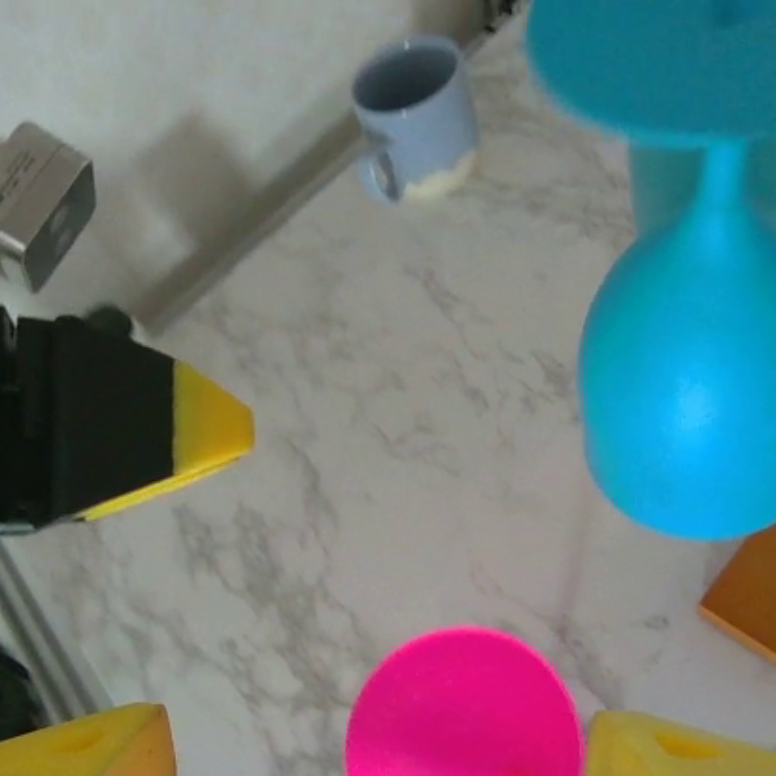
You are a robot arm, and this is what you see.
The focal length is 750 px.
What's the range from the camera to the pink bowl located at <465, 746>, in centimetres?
24.9 cm or so.
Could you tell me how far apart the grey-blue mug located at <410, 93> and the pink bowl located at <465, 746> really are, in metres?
~0.523 m
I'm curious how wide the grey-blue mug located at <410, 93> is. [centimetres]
I'd put it at 9.0 cm.
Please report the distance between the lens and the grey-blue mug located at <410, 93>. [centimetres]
About 59.6 cm from the camera.
